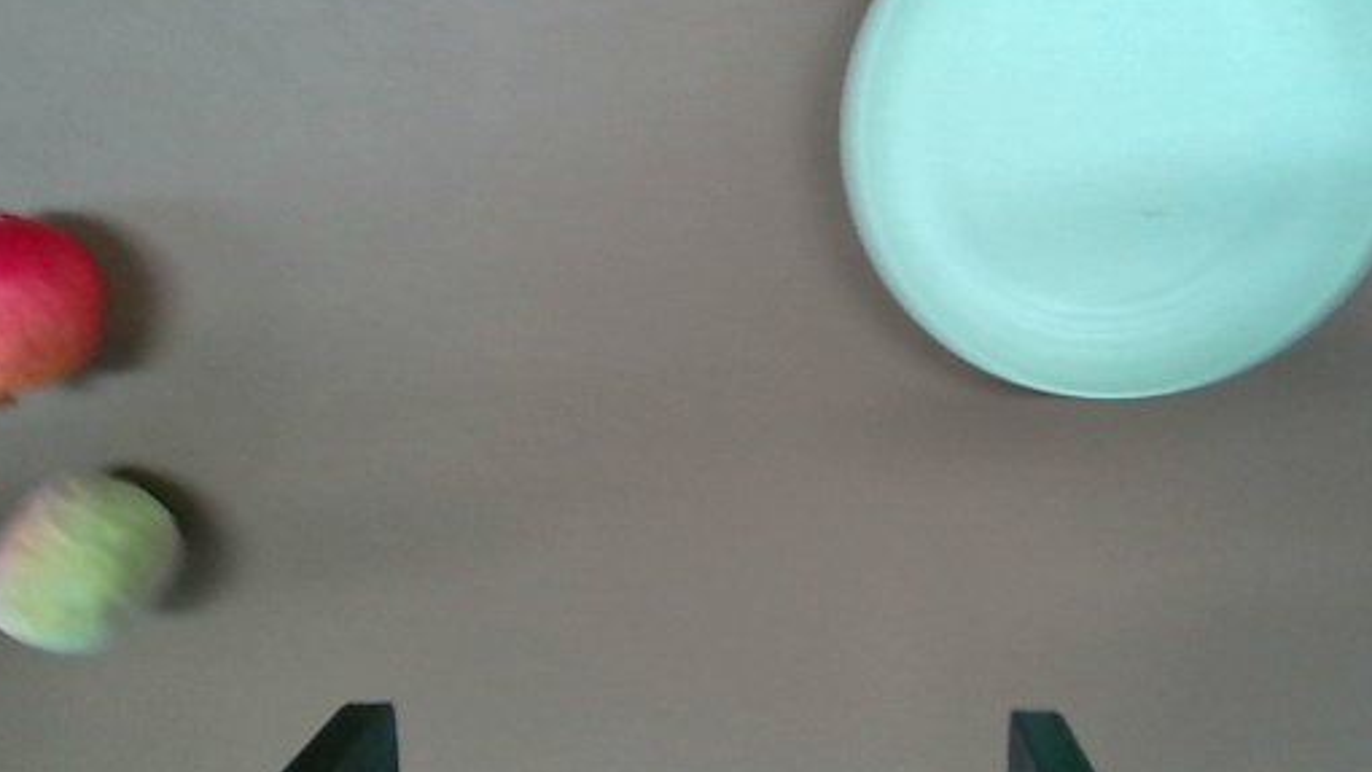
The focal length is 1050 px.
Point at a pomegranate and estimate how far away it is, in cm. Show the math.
Position in the image: (6, 286)
Edge pixels: (9, 216), (9, 402)
Size in the image = 402 - 216 = 186 px
True size ≈ 7.9 cm
Distance from the camera = focal length * true size / size in the image = 1050 * 7.9 / 186 = 44.6 cm
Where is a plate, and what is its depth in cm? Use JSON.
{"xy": [1136, 108], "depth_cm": 43.1}
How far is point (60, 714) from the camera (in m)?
0.55
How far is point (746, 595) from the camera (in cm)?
50.5
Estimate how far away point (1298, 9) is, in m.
0.41
